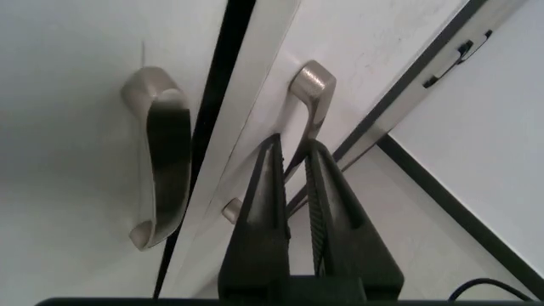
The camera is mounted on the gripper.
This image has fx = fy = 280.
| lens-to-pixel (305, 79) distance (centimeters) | 10.3 |
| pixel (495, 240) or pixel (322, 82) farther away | pixel (495, 240) |
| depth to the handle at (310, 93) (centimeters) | 10.4 |
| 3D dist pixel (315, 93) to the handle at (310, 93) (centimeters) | 0.2 |
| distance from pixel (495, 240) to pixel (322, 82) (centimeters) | 101.3 |
